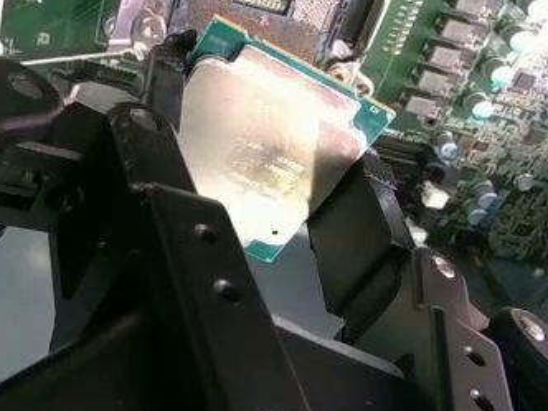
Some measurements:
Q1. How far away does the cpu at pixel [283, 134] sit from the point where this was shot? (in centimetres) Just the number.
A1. 14.9

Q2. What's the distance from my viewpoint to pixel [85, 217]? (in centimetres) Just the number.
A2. 10.8

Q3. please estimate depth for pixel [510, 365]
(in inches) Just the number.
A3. 4.6

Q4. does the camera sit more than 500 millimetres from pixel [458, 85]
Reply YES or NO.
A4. NO

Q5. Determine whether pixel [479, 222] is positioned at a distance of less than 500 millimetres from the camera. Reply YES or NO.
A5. YES

